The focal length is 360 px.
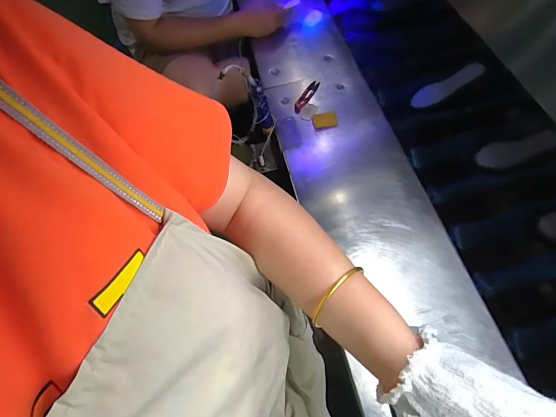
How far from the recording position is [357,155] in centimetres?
73.3

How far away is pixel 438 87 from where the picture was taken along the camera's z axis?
0.811m

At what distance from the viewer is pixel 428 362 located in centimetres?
24.4

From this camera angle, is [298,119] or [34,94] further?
[298,119]

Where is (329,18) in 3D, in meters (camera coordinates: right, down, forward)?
(0.151, -0.543, 0.955)

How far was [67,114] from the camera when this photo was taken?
17.6cm

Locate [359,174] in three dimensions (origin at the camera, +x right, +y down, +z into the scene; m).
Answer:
(0.169, -0.073, 0.711)

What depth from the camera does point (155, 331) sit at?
0.189 m

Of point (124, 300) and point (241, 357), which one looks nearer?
point (124, 300)

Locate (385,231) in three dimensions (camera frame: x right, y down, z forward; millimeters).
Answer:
(197, 38, 644)

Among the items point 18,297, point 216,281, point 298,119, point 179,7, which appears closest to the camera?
point 18,297

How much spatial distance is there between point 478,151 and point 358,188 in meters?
0.285

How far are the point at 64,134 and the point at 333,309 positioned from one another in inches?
8.61

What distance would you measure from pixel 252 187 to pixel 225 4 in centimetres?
93.8

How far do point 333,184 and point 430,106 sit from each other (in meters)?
0.348

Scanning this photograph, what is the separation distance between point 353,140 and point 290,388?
0.507m

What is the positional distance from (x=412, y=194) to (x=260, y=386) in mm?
517

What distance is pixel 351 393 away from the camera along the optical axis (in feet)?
1.609

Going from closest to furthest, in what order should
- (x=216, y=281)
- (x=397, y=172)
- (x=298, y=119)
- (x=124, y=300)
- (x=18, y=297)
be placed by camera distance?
1. (x=18, y=297)
2. (x=124, y=300)
3. (x=216, y=281)
4. (x=397, y=172)
5. (x=298, y=119)

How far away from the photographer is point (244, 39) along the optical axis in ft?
2.991

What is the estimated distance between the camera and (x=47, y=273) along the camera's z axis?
0.157 m

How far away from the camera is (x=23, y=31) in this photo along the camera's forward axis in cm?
15.9

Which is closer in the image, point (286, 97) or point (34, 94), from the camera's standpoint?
point (34, 94)
